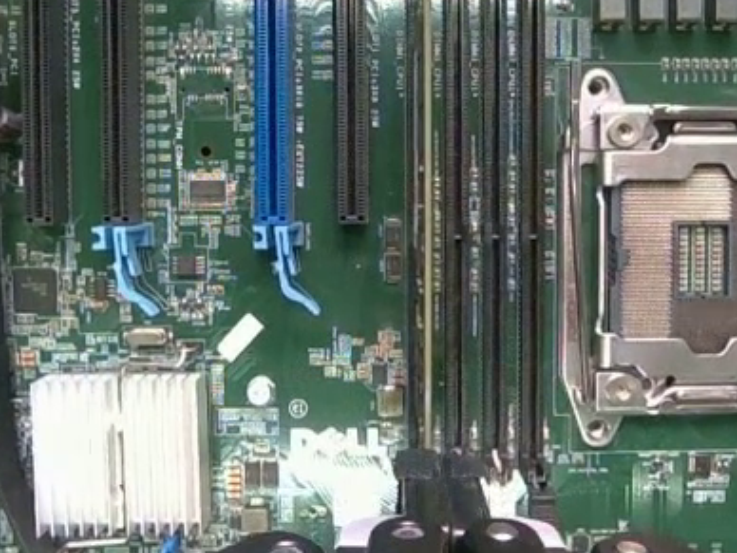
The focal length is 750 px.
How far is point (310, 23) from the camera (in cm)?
20.3
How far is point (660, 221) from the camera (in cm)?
20.4
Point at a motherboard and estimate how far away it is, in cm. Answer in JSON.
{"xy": [416, 73], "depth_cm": 20.2}
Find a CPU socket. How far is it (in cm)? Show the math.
Location: (696, 209)
Edges: (696, 106), (699, 412)
Size in the image = √((699 - 696)² + (412 - 106)²) = 306 px
True size ≈ 8.3 cm
Depth = focal length · true size / size in the image = 750 · 8.3 / 306 = 20.3 cm
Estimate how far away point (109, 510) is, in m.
0.197
